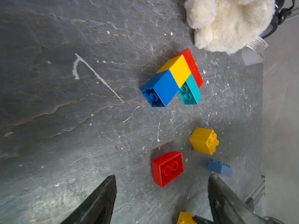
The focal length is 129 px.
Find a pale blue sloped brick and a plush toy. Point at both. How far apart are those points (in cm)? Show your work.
Pale blue sloped brick: at (219, 168), depth ≈ 28.3 cm
Plush toy: at (227, 23), depth ≈ 23.5 cm
Difference in the image plane ≈ 26.5 cm
Depth difference = 28.3 − 23.5 = 4.8 cm
Straight-line distance = √(difference in the image plane² + depth difference²) = √(26.5² + 4.8²) = 26.9 cm
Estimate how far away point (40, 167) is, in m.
0.119
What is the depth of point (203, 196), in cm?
29.4
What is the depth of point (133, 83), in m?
0.179
